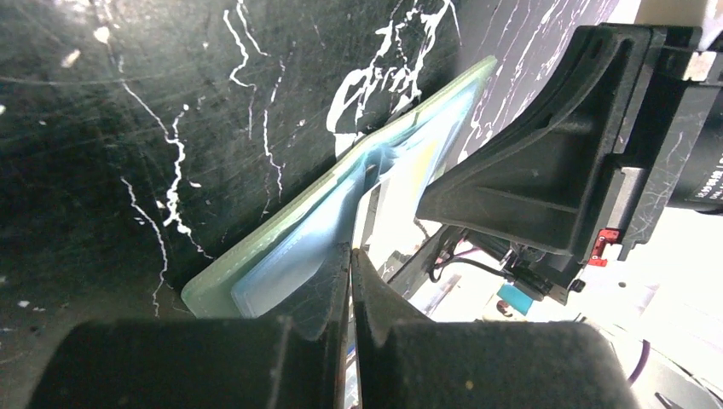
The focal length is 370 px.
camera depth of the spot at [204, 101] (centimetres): 7.2
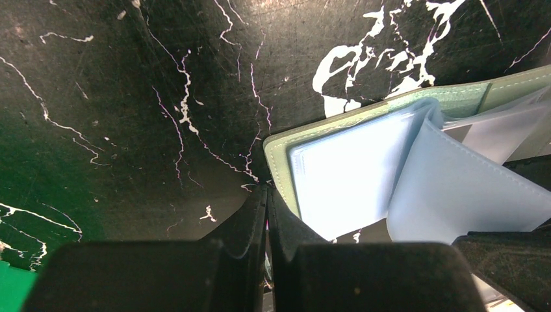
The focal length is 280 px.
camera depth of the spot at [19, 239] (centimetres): 13.0
